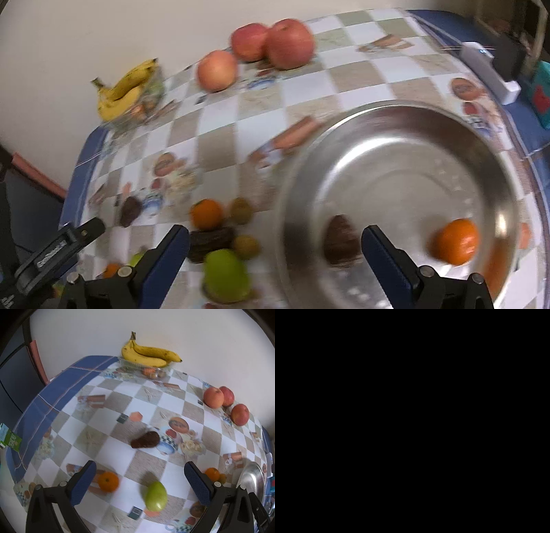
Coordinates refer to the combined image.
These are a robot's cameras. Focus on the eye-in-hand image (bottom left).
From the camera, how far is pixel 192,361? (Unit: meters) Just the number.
0.312
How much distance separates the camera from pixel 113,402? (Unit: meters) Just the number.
0.262
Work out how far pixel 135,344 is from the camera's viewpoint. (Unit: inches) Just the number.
11.6
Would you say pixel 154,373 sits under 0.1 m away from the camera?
no
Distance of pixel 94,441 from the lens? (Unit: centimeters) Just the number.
21.1
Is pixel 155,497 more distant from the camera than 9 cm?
yes
